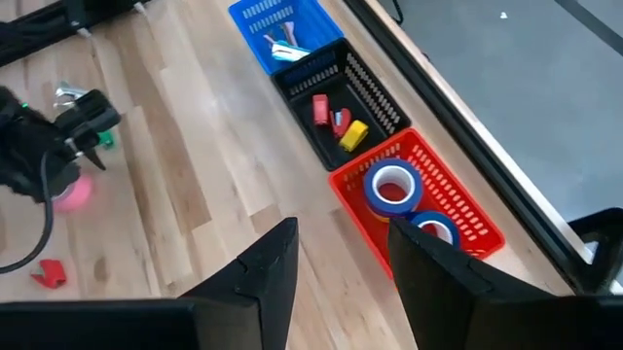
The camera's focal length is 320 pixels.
The red basket at (457, 219) lies ahead of the gripper tips, along the gripper axis, by 214 mm.
With respect to the gripper tips, the lateral displacement of the red basket at (457, 219) is 148 mm to the right.
